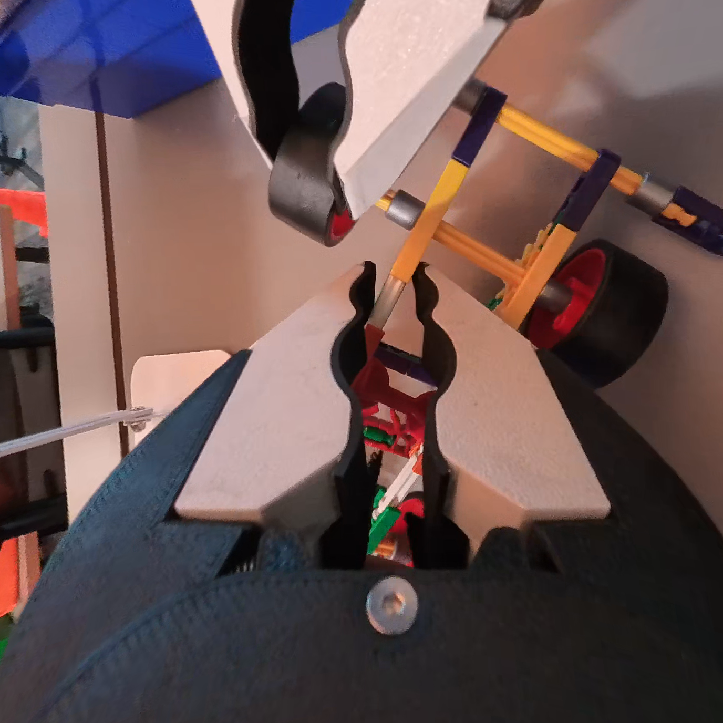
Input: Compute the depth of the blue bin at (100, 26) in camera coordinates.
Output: ~19.9 cm
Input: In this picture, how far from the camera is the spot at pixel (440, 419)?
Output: ~7.8 cm
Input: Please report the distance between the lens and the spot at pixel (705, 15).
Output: ~10.8 cm
